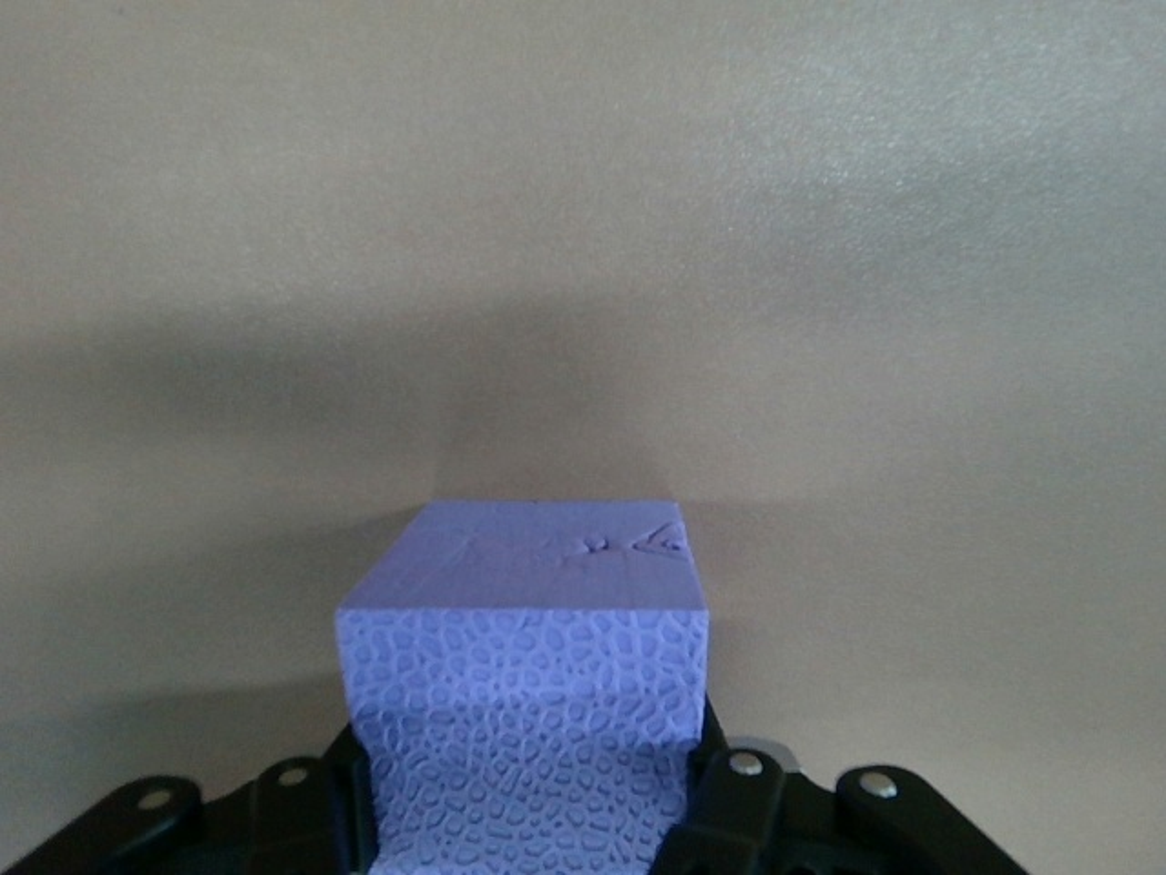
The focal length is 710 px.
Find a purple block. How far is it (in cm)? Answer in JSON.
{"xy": [523, 642], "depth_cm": 11.9}
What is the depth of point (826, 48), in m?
0.14
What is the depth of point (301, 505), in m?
0.17
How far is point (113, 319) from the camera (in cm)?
16.1
